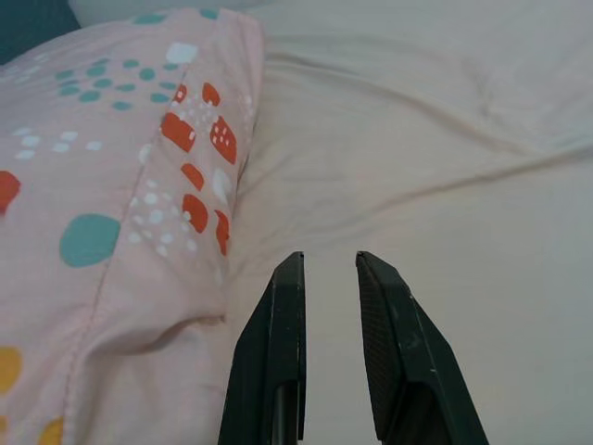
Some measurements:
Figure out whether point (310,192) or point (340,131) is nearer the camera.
point (310,192)
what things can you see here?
there's a pink fabric item with colourful spots and shapes, a pale wrinkled sheet, two dark gripper fingers, and something dark in the top left corner.
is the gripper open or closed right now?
it's open, at least partway
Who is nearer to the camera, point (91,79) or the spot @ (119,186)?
the spot @ (119,186)
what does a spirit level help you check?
it helps you check whether a surface is perfectly horizontal or vertical.
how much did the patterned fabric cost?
i can't tell what it cost from a photo.
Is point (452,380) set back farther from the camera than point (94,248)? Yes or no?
no
